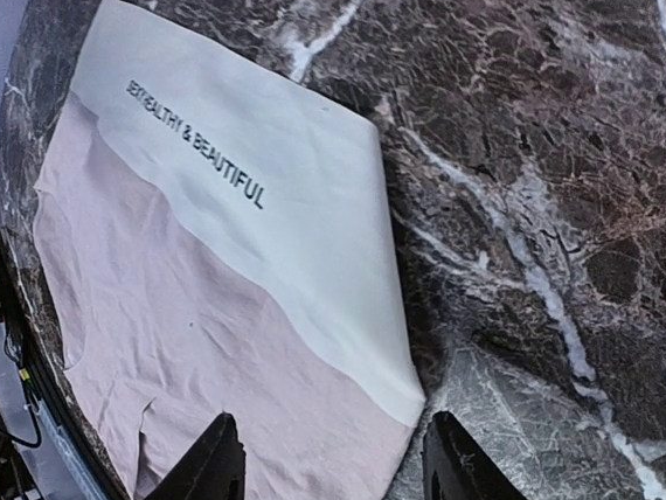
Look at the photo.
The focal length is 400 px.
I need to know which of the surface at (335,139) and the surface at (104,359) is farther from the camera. surface at (104,359)
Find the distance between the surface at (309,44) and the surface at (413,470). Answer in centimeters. 15.9
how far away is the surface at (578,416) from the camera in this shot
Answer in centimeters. 9.8
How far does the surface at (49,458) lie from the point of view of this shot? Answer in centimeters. 40.8
